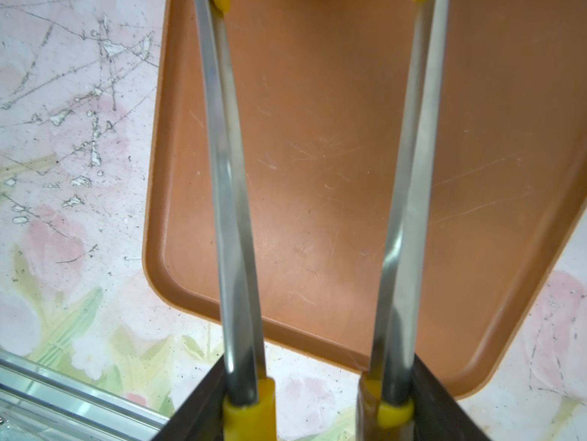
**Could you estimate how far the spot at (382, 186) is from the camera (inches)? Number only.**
6.4

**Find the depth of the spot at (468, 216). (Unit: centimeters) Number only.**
15.7

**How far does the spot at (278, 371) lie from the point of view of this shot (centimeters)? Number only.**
22.0

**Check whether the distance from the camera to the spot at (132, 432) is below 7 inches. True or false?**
False

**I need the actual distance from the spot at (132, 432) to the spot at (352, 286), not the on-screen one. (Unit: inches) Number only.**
10.7

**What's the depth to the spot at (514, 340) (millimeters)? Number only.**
174

